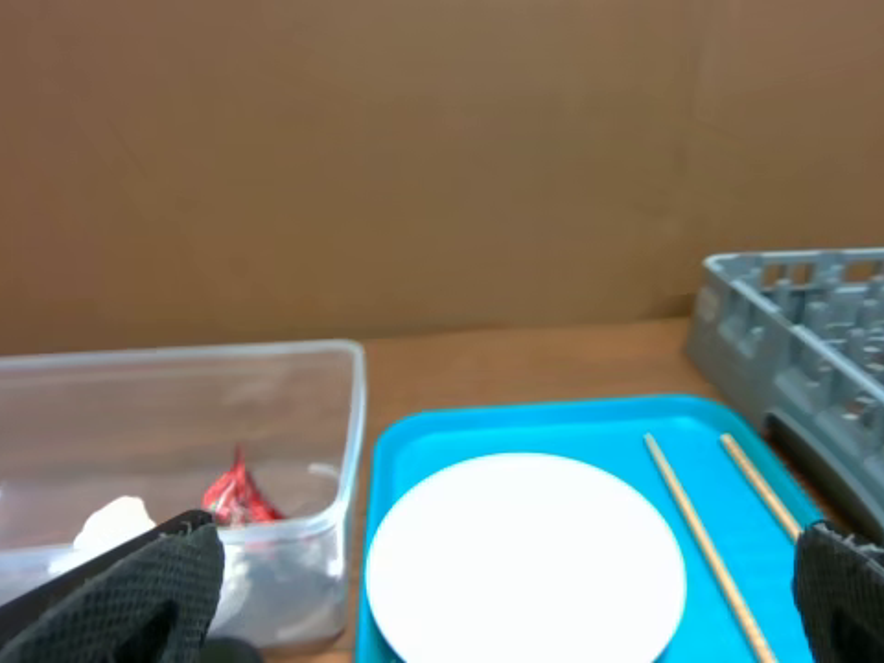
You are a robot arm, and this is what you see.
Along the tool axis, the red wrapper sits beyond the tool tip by 229 millimetres.
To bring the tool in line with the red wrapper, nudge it left.
